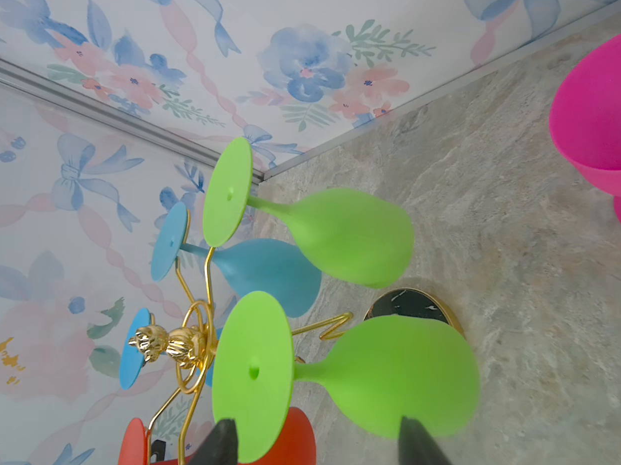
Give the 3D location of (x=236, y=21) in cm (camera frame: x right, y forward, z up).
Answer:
(-10.2, 47.6, 27.2)

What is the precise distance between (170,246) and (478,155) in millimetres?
379

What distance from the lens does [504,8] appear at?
398mm

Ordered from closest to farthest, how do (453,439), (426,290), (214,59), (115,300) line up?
(453,439) → (426,290) → (214,59) → (115,300)

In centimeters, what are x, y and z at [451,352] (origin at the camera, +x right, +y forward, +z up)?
(9.6, 22.5, -7.8)

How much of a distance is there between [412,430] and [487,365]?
0.34m

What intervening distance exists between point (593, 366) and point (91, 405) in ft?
2.56

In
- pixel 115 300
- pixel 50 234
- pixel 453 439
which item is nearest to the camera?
pixel 453 439

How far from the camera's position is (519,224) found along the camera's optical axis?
1.217 ft

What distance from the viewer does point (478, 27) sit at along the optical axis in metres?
0.42

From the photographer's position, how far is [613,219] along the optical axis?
1.012 feet

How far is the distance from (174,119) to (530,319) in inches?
28.22

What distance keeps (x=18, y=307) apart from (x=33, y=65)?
40.3cm

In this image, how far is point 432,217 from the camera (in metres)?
0.46

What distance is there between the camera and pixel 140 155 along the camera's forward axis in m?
0.77

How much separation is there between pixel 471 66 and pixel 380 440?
0.49 m

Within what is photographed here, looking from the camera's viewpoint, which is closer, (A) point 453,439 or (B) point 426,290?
(A) point 453,439

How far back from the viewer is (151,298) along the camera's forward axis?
2.409ft

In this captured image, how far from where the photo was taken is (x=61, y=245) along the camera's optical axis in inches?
25.43

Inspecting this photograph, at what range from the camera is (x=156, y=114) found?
721 millimetres

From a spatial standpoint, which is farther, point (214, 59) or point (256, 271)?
point (214, 59)

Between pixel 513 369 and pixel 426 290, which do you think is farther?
pixel 426 290

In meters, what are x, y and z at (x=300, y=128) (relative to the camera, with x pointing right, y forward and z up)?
(-0.021, 0.692, 0.197)
